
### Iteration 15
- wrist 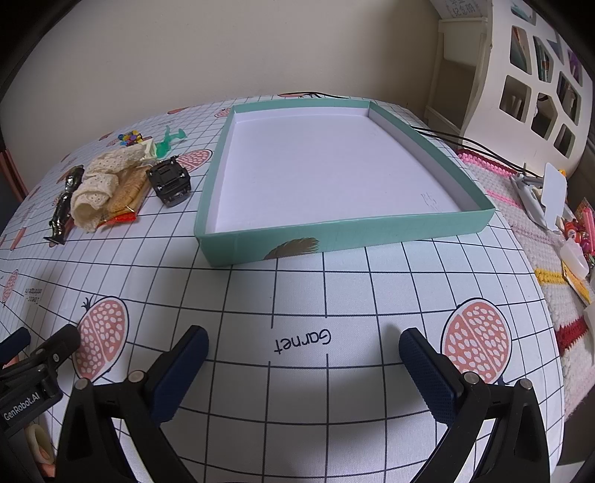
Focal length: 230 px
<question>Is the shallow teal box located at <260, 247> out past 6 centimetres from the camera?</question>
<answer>Yes.</answer>
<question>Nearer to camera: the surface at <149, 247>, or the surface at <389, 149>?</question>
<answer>The surface at <149, 247>.</answer>
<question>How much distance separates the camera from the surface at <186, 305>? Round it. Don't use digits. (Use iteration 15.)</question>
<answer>Thirteen centimetres.</answer>

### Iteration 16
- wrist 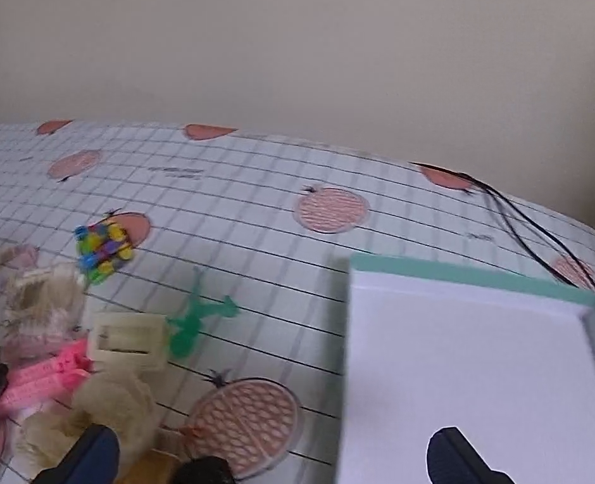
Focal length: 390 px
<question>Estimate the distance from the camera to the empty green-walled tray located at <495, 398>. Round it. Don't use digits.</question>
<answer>Twenty-two centimetres.</answer>
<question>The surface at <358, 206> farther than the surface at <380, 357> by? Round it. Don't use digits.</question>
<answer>Twelve centimetres.</answer>
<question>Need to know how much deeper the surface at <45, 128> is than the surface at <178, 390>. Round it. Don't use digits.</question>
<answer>Thirty-one centimetres.</answer>
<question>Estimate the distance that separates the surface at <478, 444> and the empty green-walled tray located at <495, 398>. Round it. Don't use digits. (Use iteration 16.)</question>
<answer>Four centimetres.</answer>

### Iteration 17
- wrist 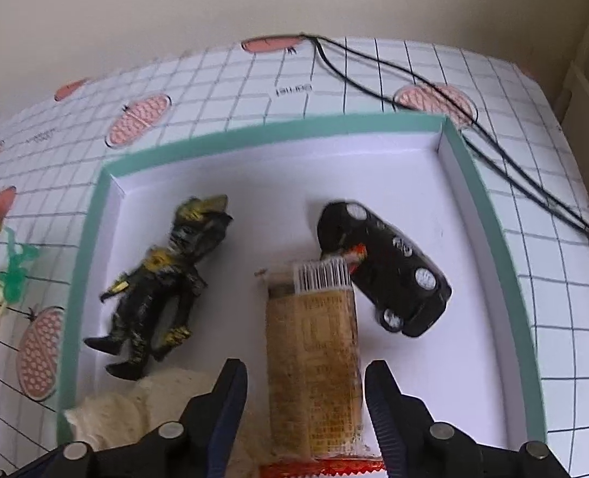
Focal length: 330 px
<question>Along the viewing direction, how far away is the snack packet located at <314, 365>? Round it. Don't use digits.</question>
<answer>Twelve centimetres.</answer>
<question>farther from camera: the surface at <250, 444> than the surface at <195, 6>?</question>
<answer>No.</answer>
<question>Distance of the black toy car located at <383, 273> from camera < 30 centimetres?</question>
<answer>Yes.</answer>
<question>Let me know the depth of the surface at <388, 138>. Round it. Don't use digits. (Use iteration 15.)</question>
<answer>Twenty-seven centimetres.</answer>

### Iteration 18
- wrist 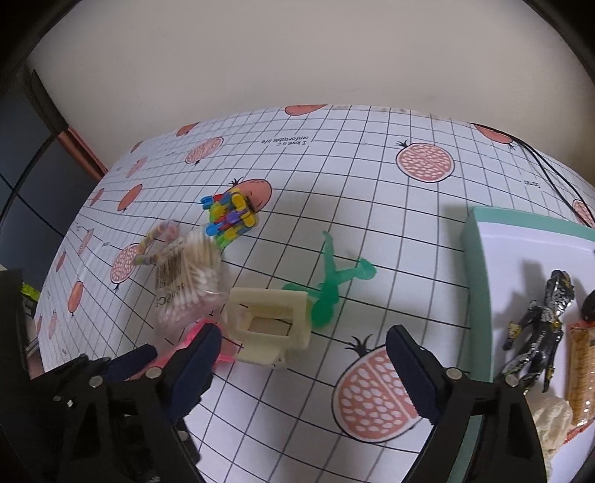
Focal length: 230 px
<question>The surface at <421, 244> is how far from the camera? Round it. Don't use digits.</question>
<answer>Sixteen centimetres.</answer>
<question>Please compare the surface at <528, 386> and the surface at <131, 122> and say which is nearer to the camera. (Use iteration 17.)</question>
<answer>The surface at <528, 386>.</answer>
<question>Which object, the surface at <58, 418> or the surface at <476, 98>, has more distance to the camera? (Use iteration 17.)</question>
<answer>The surface at <476, 98>.</answer>
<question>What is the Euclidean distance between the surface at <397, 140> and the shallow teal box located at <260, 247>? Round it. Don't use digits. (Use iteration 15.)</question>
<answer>Twenty-six centimetres.</answer>
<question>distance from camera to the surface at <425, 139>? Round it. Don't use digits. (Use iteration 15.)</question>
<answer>Twenty-one centimetres.</answer>
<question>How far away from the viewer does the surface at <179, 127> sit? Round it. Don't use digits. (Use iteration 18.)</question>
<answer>Forty-eight centimetres.</answer>
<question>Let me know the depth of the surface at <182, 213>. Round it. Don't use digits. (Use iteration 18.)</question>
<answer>Twenty-five centimetres.</answer>
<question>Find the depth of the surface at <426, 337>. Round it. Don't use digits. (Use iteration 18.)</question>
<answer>Thirteen centimetres.</answer>
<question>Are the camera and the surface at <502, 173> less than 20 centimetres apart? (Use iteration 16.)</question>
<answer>No.</answer>
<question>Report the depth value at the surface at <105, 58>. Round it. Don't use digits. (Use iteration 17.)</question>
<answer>Thirty-eight centimetres.</answer>
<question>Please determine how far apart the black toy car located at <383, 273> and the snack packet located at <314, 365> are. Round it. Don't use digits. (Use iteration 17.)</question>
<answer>Five centimetres.</answer>
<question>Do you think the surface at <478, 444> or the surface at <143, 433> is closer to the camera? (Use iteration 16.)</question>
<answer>The surface at <143, 433>.</answer>
